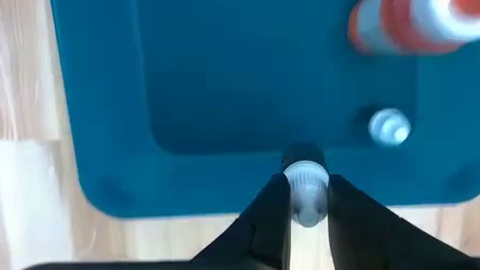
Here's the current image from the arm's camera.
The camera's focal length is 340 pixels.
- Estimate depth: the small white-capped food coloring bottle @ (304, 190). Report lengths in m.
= 0.099
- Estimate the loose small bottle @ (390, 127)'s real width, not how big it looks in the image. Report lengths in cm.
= 2.1
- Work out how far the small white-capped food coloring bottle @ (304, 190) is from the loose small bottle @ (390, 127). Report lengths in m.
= 0.093
